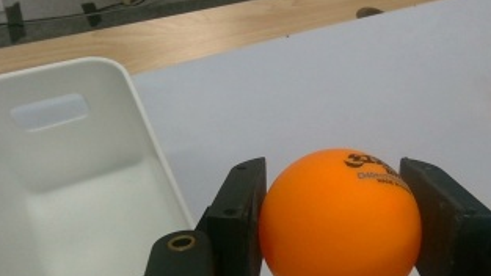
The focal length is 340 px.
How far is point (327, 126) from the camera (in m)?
0.331
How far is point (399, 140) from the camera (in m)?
0.336
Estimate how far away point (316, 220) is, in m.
0.079
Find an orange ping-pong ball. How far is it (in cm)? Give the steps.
Position in the image: (341, 217)
Opposite edges: (259, 229), (419, 229)
Span in pixels = 419 - 259 = 160 px
Physical span ≈ 4.0 cm
Depth = focal length * physical span / span in pixels = 340 * 4.0 / 160 = 8.5 cm
